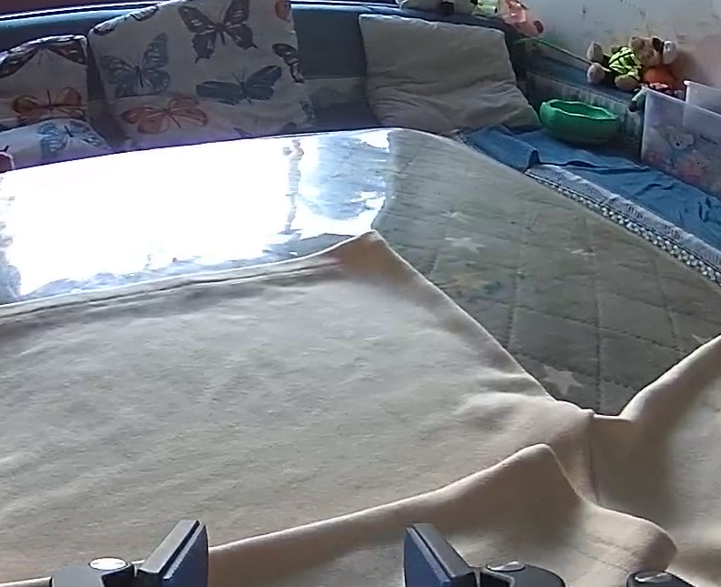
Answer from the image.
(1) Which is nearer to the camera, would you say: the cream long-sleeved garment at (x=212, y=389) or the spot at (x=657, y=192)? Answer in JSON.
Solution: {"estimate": "cream long-sleeved garment at (x=212, y=389)"}
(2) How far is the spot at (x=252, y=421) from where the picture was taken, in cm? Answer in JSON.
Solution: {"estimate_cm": 27.1}
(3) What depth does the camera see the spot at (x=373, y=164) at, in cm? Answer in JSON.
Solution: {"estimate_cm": 61.6}
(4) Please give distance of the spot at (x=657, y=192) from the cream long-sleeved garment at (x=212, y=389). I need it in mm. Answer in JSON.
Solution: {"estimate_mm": 1772}
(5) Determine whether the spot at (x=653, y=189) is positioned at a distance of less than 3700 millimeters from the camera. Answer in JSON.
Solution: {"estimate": true}
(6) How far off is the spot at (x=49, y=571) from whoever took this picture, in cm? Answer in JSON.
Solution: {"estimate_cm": 18.8}
